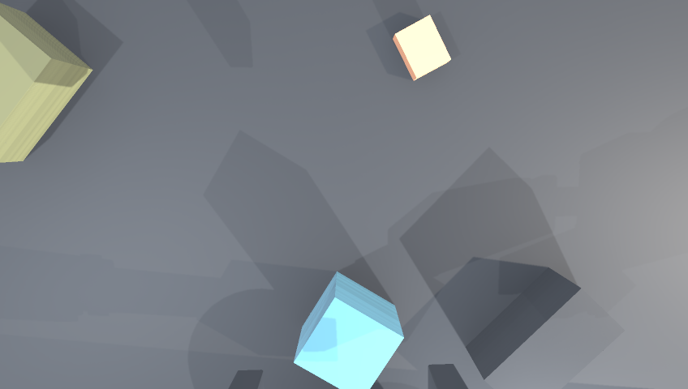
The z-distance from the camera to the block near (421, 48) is 19.5 cm.
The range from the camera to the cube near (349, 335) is 18.5 cm.
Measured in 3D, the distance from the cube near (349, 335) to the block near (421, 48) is 13.7 cm.
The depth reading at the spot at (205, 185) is 21.4 cm.
